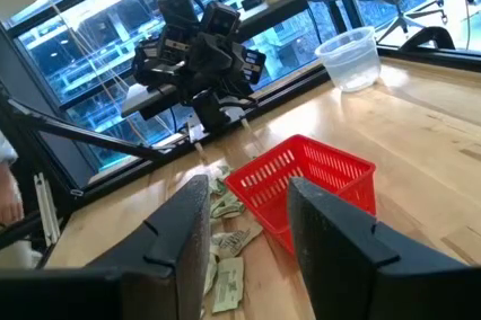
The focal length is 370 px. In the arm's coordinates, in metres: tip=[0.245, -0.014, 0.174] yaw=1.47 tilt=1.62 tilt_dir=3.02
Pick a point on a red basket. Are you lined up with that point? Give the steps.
Red basket: pixel (300, 158)
Going straight down, the gripper lands: below the image
Gap right in the image ≈ 0.025 m
Gap up in the image ≈ 0.330 m
Image right, in the arm's axes = (cos(yaw), sin(yaw)) = (cos(1.47), sin(1.47)) = (0.101, 0.995)
Image up, in the arm's axes = (-sin(yaw), cos(yaw)) = (-0.995, 0.101)
Move = gap right · image right + gap up · image up = 0.025 · (0.101, 0.995) + 0.330 · (-0.995, 0.101) = (-0.326, 0.058) m
Target = tip + move = (0.245, -0.014) + (-0.326, 0.058) = (-0.081, 0.044) m
Distance to move = √((-0.326)² + 0.058²) = 0.331 m
Lined up (within 0.02 m)? 0.331 ≥ 0.02, so no
